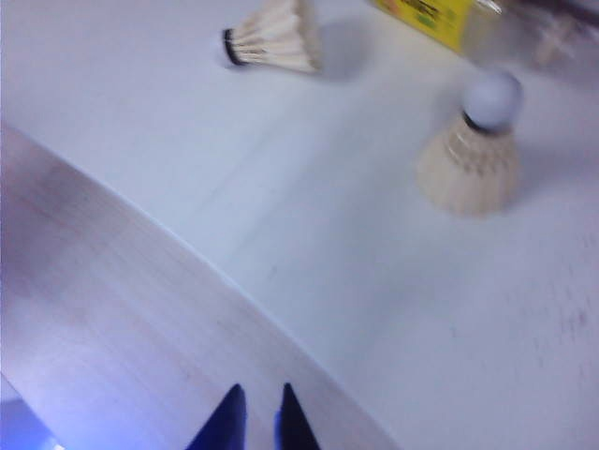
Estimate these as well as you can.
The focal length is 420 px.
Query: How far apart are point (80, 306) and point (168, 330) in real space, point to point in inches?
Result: 3.1
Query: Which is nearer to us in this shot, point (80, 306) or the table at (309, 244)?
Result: table at (309, 244)
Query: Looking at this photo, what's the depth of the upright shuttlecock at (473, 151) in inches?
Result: 9.1
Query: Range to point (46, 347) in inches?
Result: 13.0
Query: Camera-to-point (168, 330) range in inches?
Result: 12.7
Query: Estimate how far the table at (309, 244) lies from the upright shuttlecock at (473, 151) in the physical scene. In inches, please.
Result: 4.4
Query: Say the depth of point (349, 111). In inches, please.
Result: 12.3
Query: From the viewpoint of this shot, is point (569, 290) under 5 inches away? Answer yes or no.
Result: no
